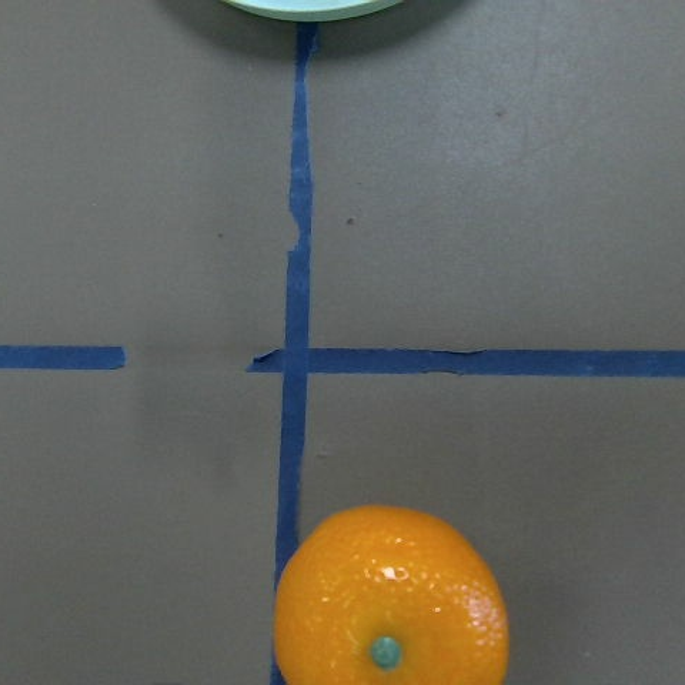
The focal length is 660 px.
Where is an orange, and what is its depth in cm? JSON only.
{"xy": [388, 600], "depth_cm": 19.2}
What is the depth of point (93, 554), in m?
0.268
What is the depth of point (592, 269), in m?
0.257
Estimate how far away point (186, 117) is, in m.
0.288
